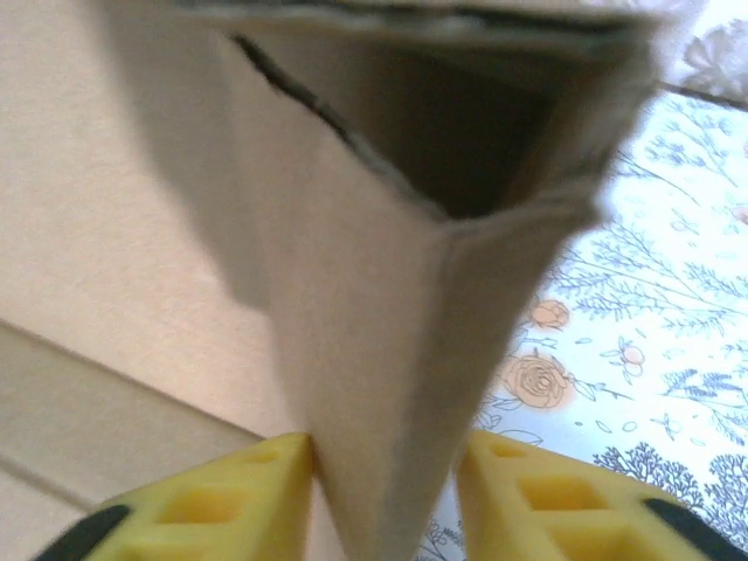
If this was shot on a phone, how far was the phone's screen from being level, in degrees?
32
